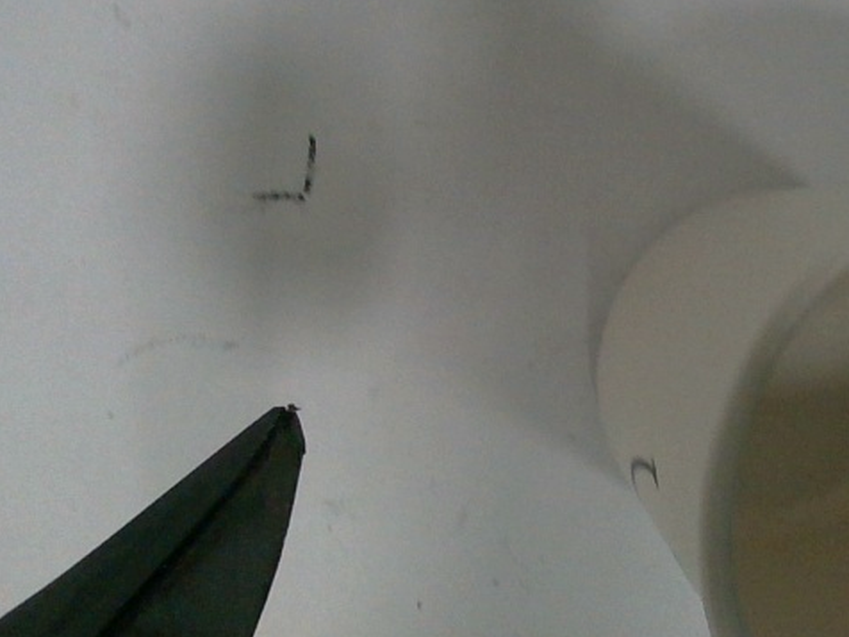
Prompt: What would it take, sideways and vertically, for the arm to point at the cream-white round mug?
Response: 2.9 centimetres to the right, 1.5 centimetres up

